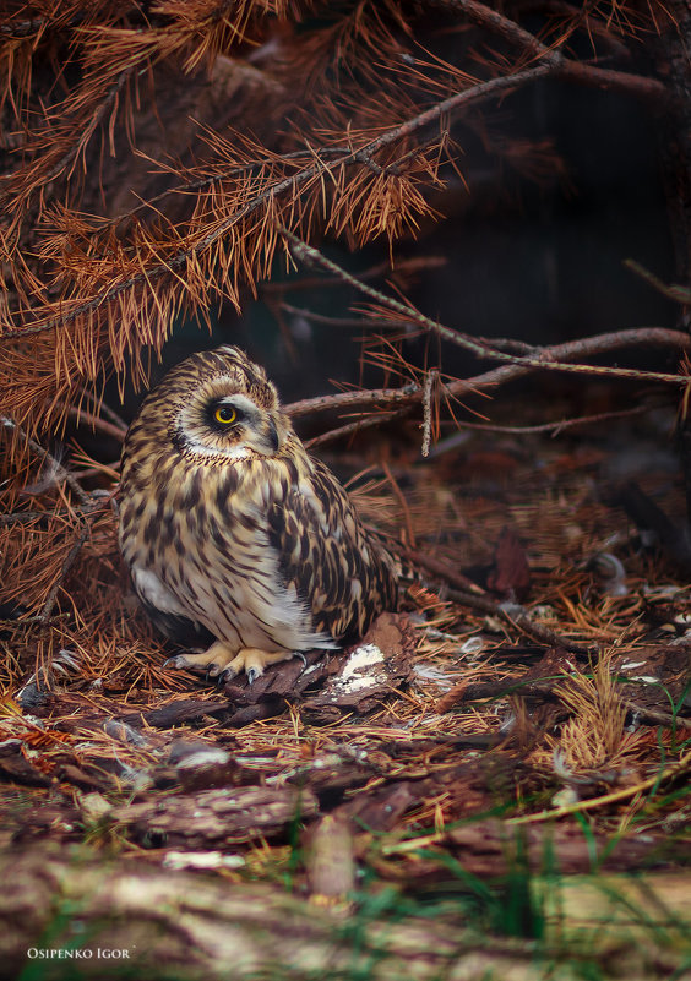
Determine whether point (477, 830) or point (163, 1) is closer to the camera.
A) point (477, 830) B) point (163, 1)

A

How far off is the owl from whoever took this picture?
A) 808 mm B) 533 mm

A

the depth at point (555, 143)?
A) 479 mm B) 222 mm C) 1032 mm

C

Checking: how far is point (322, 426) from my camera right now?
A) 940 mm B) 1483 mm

A

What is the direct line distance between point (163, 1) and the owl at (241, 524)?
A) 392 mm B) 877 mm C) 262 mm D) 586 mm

A

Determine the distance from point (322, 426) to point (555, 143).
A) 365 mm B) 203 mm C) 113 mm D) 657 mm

A

